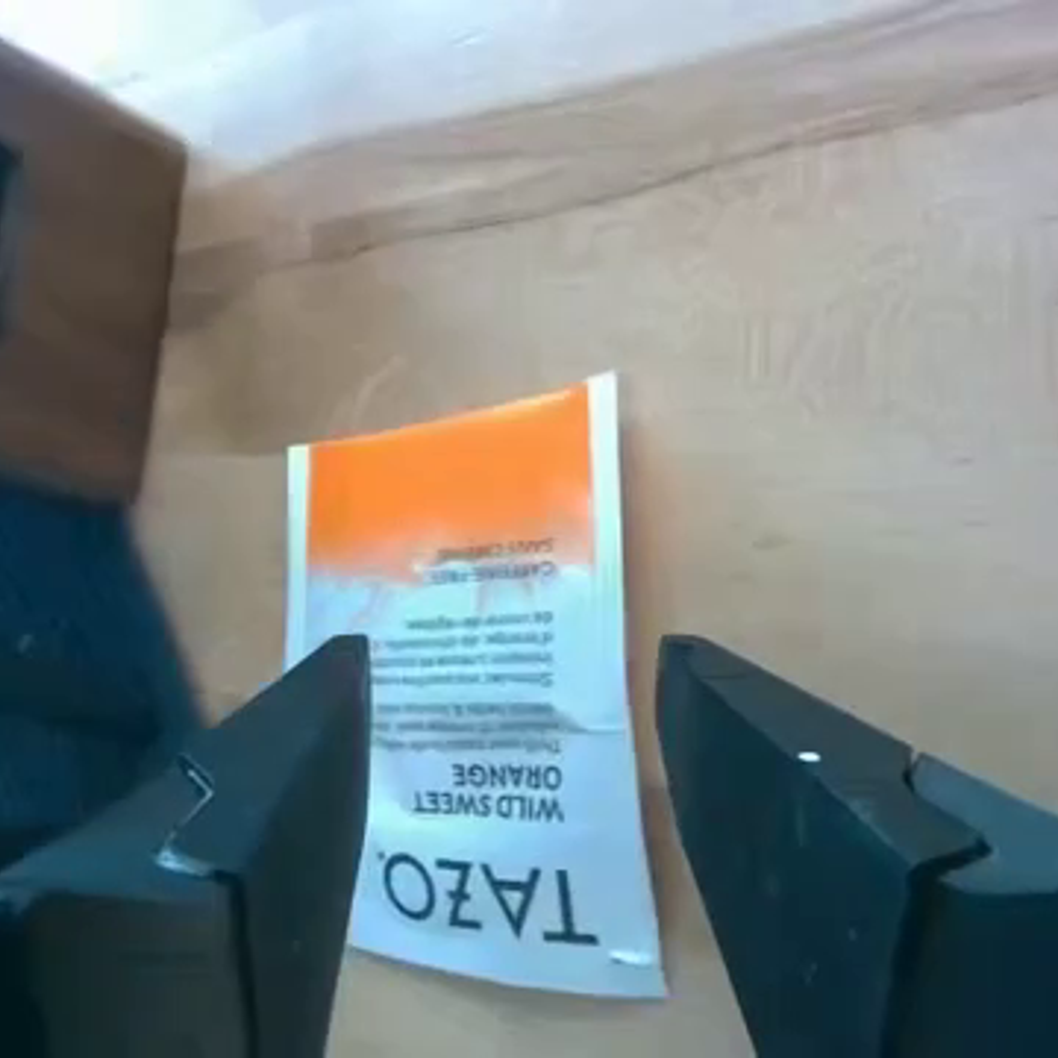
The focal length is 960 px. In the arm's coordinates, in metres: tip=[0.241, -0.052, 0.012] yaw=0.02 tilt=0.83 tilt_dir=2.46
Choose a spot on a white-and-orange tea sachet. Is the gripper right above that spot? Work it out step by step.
White-and-orange tea sachet: at (477, 662)
Where the gripper would land: (629, 688)
Gap right in the image ≈ -0.024 m
Gap up in the image ≈ 0.003 m
Image right, in the arm's axes = (cos(yaw), sin(yaw)) = (cos(0.02), sin(0.02)) = (1.000, 0.020)
Image up, in the arm's axes = (-sin(yaw), cos(yaw)) = (-0.020, 1.000)
Move = gap right × image right + gap up × image up = -0.024 × (1.000, 0.020) + 0.003 × (-0.020, 1.000) = (-0.024, 0.003) m
New position = tip + move = (0.241, -0.052) + (-0.024, 0.003) = (0.217, -0.049) m
Distance to move = √((-0.024)² + 0.003²) = 0.024 m
Lined up (within 0.02 m)? 0.024 ≥ 0.02, so no
